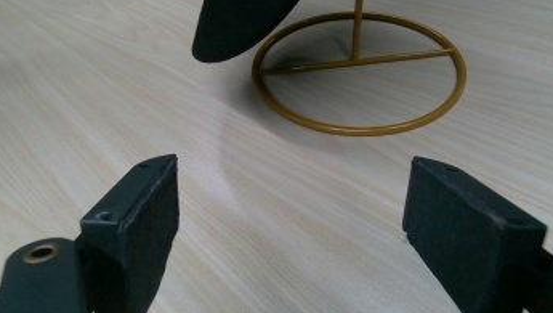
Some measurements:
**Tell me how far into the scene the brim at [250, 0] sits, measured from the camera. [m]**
0.15 m.

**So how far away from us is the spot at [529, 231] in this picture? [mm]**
67 mm.

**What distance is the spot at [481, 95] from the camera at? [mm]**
245 mm.

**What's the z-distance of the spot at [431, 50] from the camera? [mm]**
279 mm.

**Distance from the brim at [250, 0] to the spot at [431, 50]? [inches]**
7 in.

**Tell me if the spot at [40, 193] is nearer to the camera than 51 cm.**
Yes.

